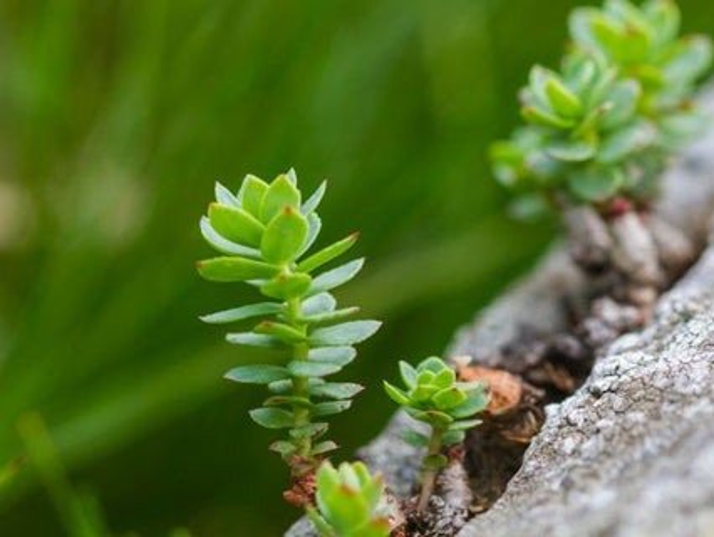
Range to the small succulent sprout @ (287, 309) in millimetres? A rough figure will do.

249

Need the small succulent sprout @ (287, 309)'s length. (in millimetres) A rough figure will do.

48

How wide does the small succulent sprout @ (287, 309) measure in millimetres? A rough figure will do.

27

